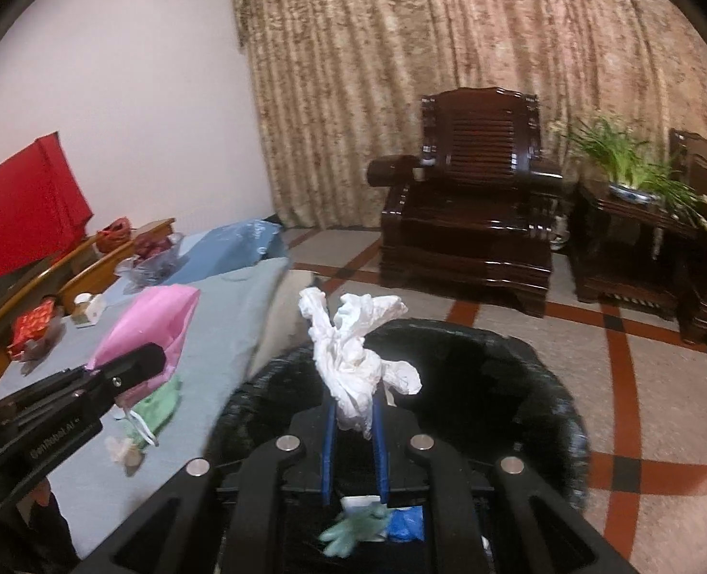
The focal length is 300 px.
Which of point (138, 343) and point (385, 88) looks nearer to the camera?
point (138, 343)

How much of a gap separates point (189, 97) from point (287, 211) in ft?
4.72

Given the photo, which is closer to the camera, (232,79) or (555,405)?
(555,405)

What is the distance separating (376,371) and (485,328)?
3.658 feet

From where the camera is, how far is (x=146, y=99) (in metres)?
1.42

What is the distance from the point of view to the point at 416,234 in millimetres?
1271

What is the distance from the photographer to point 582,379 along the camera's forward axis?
74.6cm

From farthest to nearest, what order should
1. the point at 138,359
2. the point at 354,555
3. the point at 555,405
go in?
the point at 354,555 → the point at 555,405 → the point at 138,359

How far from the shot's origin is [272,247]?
44.95 inches

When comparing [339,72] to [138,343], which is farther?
[339,72]

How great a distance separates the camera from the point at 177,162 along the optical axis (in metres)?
1.80

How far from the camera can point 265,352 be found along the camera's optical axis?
0.41m

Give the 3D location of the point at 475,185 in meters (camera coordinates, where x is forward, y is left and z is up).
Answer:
(1.517, -0.690, 0.591)

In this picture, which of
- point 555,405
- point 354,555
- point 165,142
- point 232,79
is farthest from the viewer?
point 232,79

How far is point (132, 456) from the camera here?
8.93 inches

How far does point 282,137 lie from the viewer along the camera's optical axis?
2.34 metres

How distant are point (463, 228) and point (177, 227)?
1935 mm

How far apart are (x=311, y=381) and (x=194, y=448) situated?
16.0 cm

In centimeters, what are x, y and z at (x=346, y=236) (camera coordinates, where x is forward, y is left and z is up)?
(230.2, 5.2, 39.6)

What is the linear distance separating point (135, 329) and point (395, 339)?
0.28 meters

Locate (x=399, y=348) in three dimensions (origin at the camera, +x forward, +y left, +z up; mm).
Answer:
(345, -55, -72)

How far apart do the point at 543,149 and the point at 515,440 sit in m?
1.78

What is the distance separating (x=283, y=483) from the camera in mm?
64
